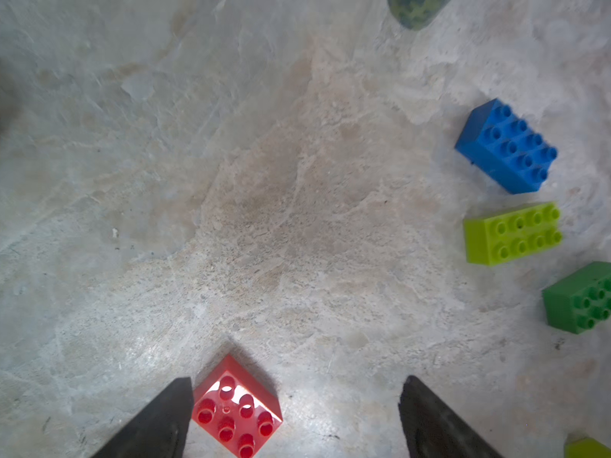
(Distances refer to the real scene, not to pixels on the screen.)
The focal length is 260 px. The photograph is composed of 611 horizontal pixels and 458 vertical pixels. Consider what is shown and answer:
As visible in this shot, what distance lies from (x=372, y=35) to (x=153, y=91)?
143 millimetres

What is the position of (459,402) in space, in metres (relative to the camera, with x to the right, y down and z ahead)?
(0.119, 0.125, 0.197)

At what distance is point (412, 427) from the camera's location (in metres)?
0.08

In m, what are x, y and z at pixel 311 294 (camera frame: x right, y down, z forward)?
(0.004, 0.041, 0.169)

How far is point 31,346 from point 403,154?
24.9 centimetres

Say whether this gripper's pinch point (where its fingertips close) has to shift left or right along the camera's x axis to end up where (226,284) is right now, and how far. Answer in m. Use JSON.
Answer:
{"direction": "left", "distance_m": 0.046}

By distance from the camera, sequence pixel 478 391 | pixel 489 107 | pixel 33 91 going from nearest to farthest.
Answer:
pixel 33 91 < pixel 489 107 < pixel 478 391

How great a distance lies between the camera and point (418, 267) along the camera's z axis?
0.19 meters

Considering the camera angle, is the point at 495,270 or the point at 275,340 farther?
the point at 495,270

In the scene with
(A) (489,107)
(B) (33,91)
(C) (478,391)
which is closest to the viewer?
(B) (33,91)

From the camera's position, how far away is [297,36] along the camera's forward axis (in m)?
0.17

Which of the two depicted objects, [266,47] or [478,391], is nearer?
[266,47]

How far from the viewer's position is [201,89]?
0.15 meters

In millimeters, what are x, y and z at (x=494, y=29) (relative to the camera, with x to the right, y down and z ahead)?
(139, -138, 201)

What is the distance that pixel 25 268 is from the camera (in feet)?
0.43

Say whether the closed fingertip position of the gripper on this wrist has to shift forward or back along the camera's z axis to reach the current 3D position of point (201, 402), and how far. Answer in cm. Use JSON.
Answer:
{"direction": "forward", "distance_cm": 4.3}

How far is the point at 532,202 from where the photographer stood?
212mm

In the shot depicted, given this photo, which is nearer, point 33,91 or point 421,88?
point 33,91

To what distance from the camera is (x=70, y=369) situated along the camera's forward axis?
0.447ft

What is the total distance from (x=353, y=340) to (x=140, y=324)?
0.14 meters

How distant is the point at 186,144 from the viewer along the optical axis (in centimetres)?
15.1

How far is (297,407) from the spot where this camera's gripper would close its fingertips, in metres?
0.09

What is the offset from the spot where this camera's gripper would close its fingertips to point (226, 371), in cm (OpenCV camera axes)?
(-4.2, 2.2, 4.8)

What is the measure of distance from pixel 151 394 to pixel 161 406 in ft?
0.32

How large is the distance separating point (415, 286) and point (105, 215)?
20.3 centimetres

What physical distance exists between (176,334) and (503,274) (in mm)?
241

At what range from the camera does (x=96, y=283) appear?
0.457 ft
